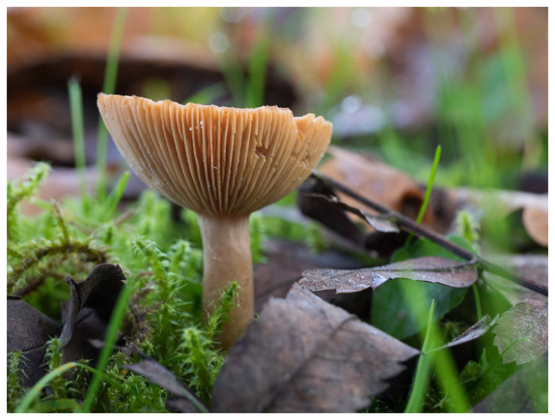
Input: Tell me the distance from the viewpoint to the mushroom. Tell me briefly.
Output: 136 mm.
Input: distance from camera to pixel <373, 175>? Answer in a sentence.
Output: It's roughly 201 mm from the lens.
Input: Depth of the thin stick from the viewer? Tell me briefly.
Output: Looks like 152 mm.
